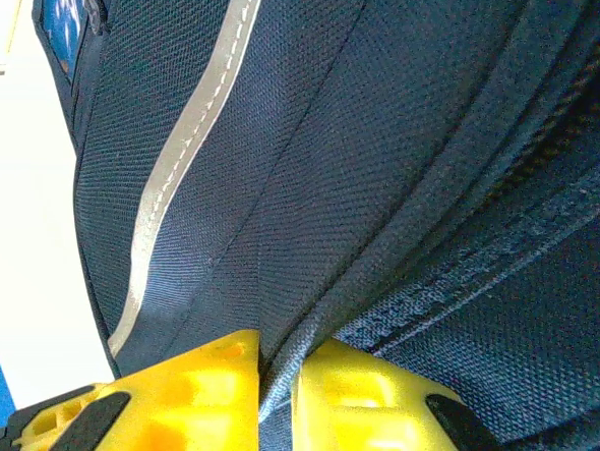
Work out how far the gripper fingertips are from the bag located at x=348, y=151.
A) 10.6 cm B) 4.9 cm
B
